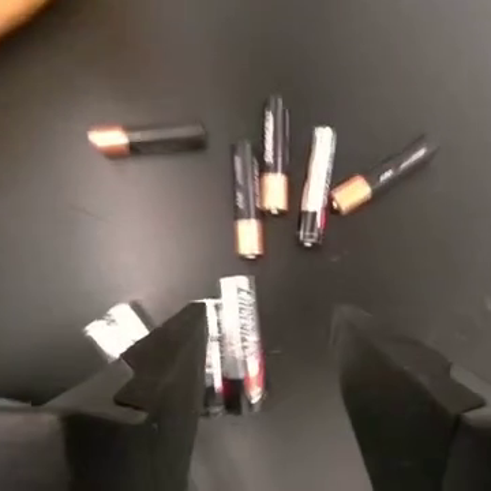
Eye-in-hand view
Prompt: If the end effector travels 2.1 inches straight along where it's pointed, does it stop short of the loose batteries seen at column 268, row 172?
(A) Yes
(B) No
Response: A

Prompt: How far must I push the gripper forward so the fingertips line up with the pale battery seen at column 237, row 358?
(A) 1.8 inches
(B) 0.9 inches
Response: A

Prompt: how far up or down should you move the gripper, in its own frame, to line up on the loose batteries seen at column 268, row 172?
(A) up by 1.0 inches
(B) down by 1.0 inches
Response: A

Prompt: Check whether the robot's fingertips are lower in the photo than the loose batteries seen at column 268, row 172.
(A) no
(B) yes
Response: B

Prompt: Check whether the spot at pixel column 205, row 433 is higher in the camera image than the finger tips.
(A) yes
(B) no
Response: B

